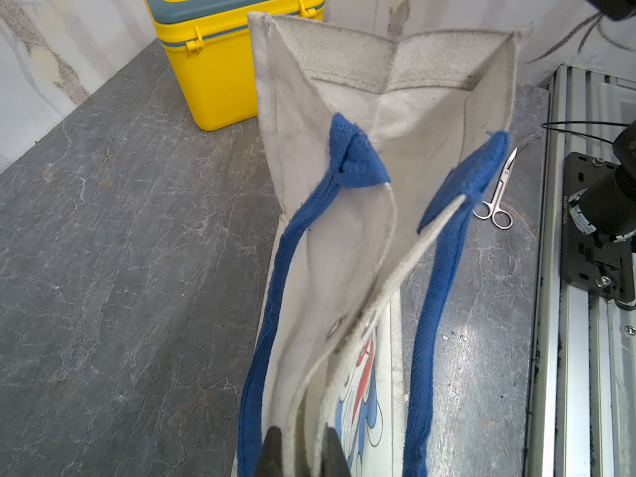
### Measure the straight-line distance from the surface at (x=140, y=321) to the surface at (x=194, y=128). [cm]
23.8 centimeters.

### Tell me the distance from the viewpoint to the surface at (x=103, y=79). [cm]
44.0 centimeters.

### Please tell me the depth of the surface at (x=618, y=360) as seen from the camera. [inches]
11.8 inches.

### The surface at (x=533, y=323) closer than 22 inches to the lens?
Yep.

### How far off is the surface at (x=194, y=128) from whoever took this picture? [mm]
378 millimeters.

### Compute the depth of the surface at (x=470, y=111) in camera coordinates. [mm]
151 millimeters.

